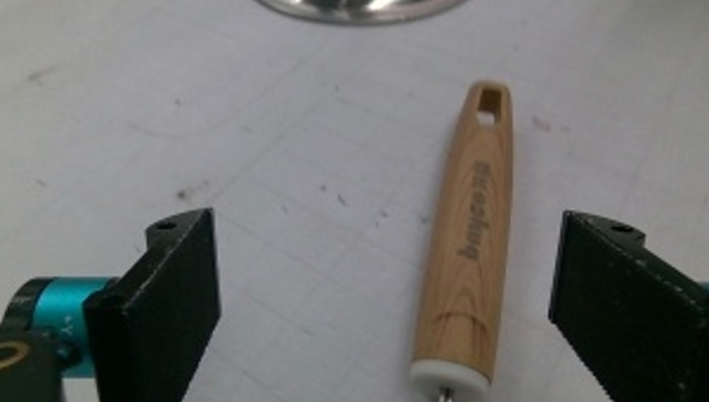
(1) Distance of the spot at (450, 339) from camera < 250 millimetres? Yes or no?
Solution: Yes.
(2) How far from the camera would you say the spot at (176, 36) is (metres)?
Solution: It's roughly 0.270 metres from the lens.
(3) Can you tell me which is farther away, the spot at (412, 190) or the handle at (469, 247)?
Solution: The spot at (412, 190), I'd say.
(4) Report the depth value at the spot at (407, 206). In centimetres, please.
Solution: I'd say 18.8 centimetres.
